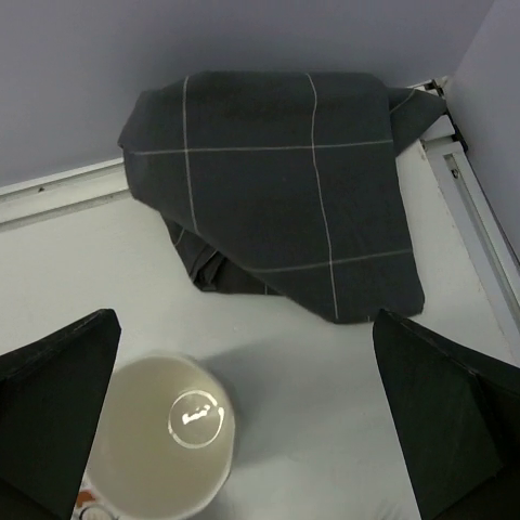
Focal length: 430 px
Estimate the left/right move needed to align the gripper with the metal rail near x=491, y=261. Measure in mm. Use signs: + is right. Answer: +203
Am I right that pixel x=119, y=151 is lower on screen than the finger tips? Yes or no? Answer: no
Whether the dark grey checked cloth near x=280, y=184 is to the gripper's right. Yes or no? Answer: yes
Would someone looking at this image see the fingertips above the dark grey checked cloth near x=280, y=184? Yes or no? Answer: no
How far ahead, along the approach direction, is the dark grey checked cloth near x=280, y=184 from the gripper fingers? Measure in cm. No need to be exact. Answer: 16
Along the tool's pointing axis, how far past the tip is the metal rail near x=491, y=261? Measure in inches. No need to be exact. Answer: 6
